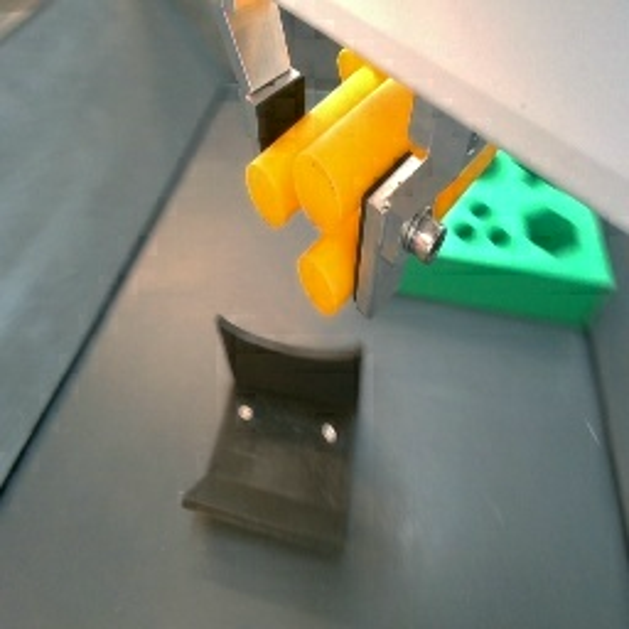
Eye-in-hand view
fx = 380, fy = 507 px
For this image, determine the depth of point [374, 79]. roughly 0.140 meters
In this picture, how far from the camera is point [382, 502]? roughly 0.308 meters
What's the distance between point [490, 119] and point [256, 173]? roughly 0.077 meters
Measure how much further back point [389, 443] is relative to point [426, 74]. roughly 0.258 meters
From this vantage point, how far off is point [256, 173]? roughly 0.127 meters
am i right that point [480, 480] is further from camera than point [490, 119]
(Y/N) Y
